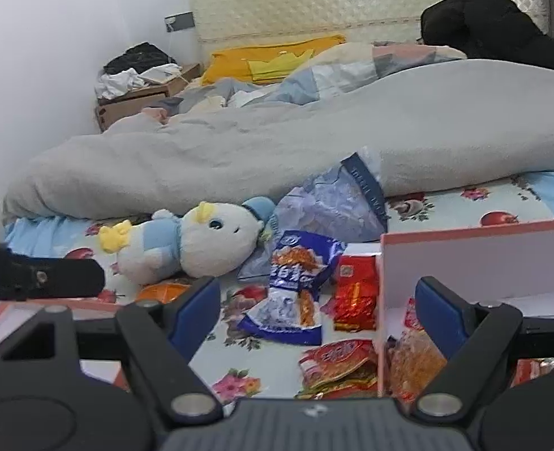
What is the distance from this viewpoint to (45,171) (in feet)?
2.909

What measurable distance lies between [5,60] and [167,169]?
1.050 m

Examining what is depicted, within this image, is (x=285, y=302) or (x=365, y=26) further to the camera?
(x=365, y=26)

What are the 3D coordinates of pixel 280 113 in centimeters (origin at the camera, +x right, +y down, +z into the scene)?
(0.6, -28.2, 103.1)

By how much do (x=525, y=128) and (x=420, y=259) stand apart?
445mm

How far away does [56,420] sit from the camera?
5.2 centimetres

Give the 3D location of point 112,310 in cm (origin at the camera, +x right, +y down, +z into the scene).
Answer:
(-23.9, 12.6, 57.2)

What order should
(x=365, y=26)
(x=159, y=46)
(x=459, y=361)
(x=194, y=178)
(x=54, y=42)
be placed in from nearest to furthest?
(x=459, y=361)
(x=194, y=178)
(x=54, y=42)
(x=365, y=26)
(x=159, y=46)

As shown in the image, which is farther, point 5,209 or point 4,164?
point 4,164

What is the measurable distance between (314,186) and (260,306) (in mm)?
214

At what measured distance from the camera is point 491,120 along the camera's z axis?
745mm

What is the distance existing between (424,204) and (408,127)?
0.188 meters

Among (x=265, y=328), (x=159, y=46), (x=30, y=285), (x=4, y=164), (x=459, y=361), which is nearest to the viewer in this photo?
(x=459, y=361)

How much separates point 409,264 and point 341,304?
10.0 cm

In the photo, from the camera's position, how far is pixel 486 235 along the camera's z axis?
0.445 metres

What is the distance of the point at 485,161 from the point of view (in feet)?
2.285

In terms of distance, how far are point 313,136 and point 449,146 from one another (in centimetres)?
28.2

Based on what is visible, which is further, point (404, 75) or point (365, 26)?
point (365, 26)

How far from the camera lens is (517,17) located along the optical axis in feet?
3.285

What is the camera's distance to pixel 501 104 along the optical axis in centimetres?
77.9

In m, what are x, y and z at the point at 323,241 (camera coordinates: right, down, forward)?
(0.064, 0.022, 0.572)

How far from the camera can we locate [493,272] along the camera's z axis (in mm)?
467

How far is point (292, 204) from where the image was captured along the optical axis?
2.087 ft
